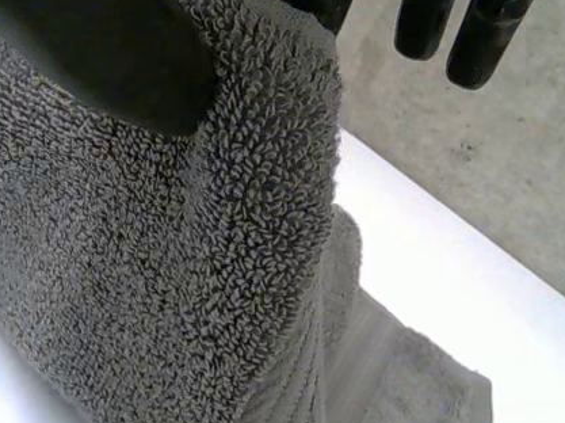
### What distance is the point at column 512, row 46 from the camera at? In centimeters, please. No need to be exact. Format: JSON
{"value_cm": 64}

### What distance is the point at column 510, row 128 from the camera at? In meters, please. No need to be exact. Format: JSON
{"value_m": 0.66}

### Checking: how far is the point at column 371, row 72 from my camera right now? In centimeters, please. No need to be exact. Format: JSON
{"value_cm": 73}

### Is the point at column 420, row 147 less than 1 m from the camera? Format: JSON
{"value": true}

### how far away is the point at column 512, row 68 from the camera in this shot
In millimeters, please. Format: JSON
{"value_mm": 647}

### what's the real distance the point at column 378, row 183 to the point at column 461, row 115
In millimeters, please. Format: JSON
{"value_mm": 143}

